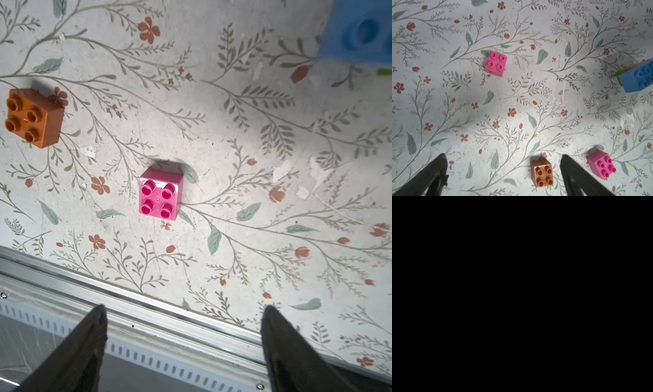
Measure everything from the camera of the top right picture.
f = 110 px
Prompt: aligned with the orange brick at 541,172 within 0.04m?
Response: No.

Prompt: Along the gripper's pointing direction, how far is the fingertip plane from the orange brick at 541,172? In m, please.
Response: 0.046m.

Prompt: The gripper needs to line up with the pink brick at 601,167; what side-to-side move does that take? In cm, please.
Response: Maybe 16.5cm to the right.

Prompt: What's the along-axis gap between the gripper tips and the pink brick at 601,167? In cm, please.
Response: Roughly 5.8cm.

